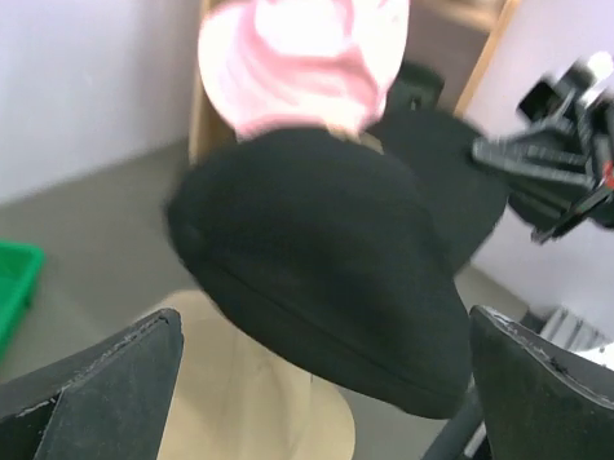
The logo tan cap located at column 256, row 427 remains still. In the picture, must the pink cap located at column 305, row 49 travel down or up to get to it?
down

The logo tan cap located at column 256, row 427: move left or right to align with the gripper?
right

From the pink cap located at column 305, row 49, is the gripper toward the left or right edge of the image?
right

